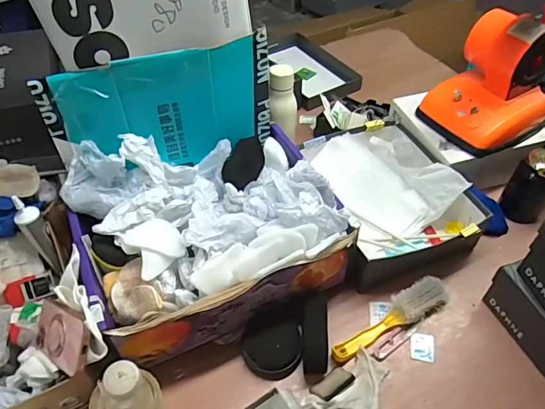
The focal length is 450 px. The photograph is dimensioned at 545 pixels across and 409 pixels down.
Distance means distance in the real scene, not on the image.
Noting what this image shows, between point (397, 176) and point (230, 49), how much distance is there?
401 millimetres

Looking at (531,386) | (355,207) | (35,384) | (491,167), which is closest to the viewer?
(35,384)

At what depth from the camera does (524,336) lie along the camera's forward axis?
0.70 m

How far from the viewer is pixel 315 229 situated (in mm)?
657

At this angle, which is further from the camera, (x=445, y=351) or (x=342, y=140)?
(x=342, y=140)

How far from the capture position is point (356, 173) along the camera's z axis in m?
0.89

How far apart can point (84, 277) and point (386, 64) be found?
960 millimetres

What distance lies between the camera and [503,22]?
2.649ft

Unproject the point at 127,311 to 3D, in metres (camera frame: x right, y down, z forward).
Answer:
(-0.205, 0.151, 0.635)

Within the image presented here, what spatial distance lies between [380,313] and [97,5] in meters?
0.63

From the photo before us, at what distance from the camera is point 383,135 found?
0.96 m

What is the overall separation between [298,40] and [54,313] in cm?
103.2

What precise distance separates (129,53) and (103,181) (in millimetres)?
205

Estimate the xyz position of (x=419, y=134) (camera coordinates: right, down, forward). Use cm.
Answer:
(29.6, -14.1, 90.4)

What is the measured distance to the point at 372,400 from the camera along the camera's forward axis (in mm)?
652

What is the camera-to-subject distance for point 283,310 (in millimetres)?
714

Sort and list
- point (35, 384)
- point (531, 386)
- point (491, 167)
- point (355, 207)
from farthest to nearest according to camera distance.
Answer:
point (491, 167)
point (355, 207)
point (531, 386)
point (35, 384)

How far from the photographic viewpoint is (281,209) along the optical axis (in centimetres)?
68.3

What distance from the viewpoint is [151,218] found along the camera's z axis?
0.69m

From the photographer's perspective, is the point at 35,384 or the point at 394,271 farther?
the point at 394,271

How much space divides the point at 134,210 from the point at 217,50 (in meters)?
0.28

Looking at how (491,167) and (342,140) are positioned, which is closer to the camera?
(342,140)

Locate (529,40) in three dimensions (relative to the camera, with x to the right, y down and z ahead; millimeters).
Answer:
(433, -276, 757)
